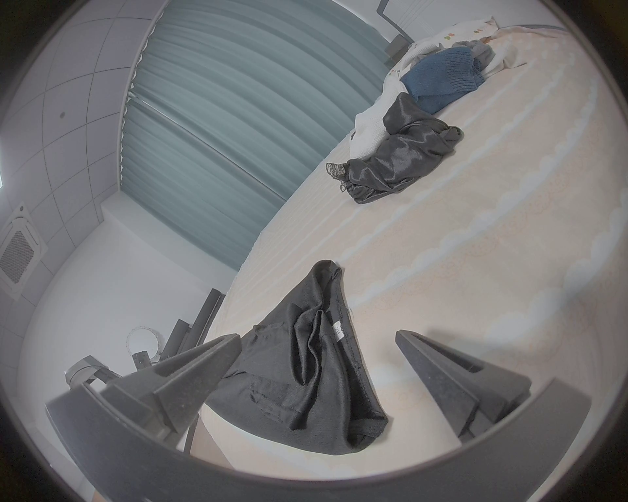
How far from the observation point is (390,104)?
0.649 ft

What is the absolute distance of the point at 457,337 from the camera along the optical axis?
7.8 centimetres

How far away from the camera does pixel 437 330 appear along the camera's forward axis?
0.297ft

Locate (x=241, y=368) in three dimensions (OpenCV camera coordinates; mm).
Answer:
(-130, 209, 251)

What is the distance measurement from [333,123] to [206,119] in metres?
1.21

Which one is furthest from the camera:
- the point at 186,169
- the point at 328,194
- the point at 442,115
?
the point at 186,169

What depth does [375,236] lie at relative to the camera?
0.20 metres

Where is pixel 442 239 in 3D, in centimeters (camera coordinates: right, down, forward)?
(11.0, -1.0, 12.3)

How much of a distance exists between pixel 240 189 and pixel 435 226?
1916mm

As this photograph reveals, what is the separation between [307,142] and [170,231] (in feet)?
8.00

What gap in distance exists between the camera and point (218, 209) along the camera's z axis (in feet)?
6.23

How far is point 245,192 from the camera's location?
5.637ft

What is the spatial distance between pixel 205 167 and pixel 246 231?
36.29 inches

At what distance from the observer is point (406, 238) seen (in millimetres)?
160

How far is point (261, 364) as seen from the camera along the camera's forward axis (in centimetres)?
21.1

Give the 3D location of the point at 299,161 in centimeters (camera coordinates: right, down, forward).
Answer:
(-13.6, -83.2, 145.5)

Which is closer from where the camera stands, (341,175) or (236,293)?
(341,175)

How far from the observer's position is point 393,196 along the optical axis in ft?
0.70

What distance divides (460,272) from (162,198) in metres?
2.94

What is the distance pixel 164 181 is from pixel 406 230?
2.68m

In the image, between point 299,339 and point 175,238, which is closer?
point 299,339

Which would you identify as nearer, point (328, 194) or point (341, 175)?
point (341, 175)

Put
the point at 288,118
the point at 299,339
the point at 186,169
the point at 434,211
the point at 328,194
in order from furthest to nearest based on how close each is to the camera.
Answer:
the point at 186,169
the point at 288,118
the point at 328,194
the point at 299,339
the point at 434,211
